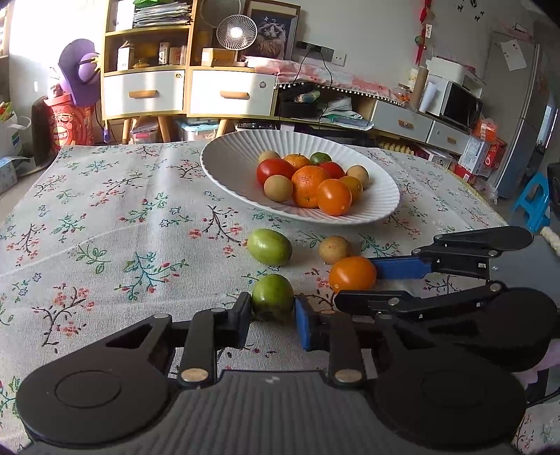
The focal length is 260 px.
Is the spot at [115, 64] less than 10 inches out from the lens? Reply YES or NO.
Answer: NO
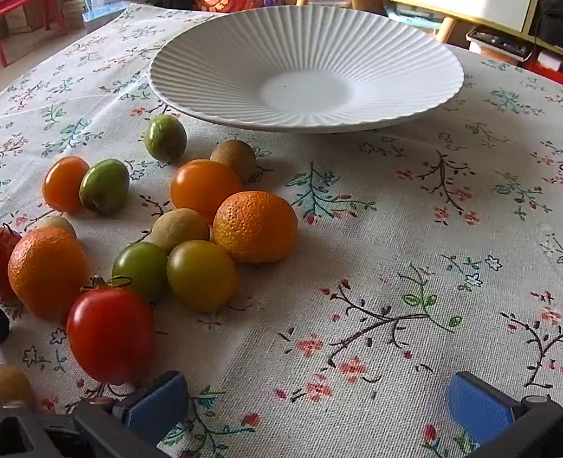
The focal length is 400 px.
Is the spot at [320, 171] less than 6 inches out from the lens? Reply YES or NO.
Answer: NO
